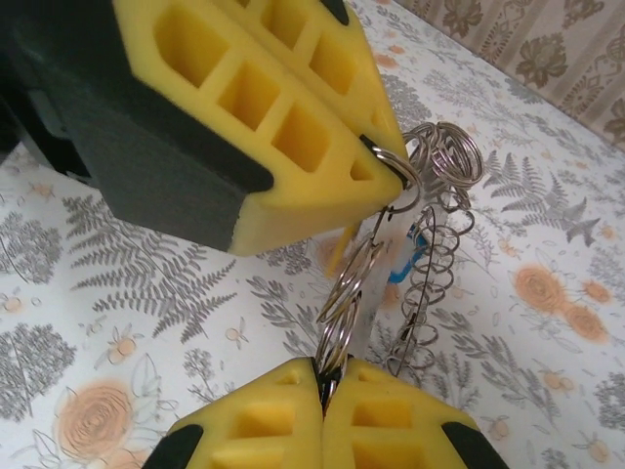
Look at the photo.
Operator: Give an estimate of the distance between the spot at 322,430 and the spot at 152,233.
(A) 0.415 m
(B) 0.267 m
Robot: (B)
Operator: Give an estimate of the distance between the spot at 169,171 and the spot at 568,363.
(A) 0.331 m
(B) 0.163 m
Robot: (A)
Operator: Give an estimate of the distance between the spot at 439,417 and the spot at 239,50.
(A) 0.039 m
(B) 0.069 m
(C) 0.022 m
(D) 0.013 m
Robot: (B)
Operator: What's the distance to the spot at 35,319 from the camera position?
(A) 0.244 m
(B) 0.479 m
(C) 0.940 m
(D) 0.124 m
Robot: (A)
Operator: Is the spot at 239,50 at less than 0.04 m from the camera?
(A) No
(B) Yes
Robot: (A)
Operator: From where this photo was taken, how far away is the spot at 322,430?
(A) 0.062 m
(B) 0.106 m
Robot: (A)
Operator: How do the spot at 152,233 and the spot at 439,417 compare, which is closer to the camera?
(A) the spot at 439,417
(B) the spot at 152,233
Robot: (A)
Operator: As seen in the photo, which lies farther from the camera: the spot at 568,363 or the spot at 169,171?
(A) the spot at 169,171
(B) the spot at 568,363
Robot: (B)
